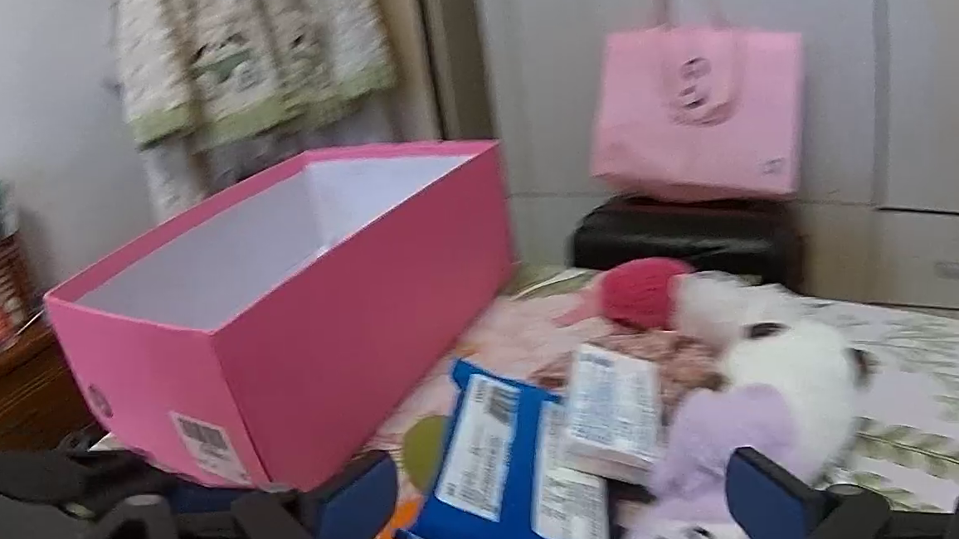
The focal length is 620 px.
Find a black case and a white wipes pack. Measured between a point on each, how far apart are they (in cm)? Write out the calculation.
Black case: at (687, 235), depth: about 89.9 cm
White wipes pack: at (612, 413), depth: about 26.6 cm
Gap in the image plane: about 23.7 cm
Depth gap = 89.9 - 26.6 = 63.3 cm
Straight-line distance = sqrt(gap in the image plane^2 + depth gap^2) = sqrt(23.7^2 + 63.3^2) = 67.6 cm
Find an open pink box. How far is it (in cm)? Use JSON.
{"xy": [284, 313], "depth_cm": 26.3}
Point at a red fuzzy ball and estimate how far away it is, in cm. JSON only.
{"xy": [641, 293], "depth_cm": 39.9}
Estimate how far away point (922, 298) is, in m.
1.016
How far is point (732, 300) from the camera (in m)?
0.335
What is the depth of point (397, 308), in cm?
34.9
